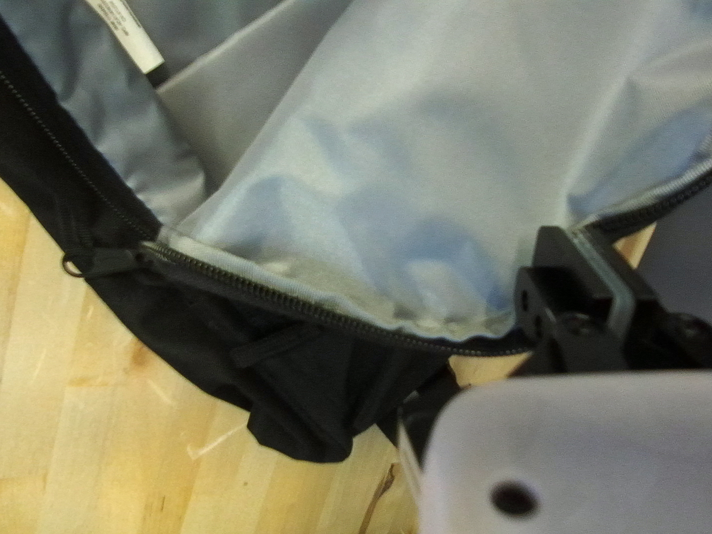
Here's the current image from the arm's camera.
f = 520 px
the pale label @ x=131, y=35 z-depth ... 21.3 cm
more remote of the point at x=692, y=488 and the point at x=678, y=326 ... the point at x=678, y=326
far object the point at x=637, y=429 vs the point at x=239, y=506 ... the point at x=239, y=506
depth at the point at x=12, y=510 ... 28.3 cm
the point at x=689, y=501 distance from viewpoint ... 6.5 cm
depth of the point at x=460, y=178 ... 16.7 cm
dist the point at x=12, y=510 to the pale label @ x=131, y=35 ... 25.4 cm
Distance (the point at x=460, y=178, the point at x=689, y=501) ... 11.8 cm
